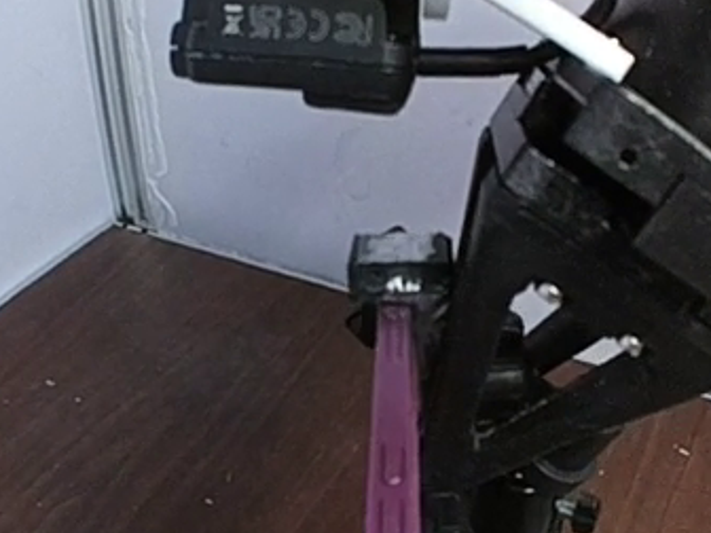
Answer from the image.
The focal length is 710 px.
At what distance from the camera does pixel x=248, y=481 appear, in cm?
Close to 45.4 centimetres.
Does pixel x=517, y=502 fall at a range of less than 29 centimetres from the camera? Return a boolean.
True
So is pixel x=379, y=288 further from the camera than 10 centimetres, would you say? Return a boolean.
True
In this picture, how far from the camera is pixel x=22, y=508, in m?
Estimated at 0.427 metres.
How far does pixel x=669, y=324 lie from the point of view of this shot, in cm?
Roughly 12.9 centimetres from the viewpoint.
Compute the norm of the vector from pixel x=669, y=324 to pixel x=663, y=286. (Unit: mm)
Roughly 8 millimetres in a straight line.
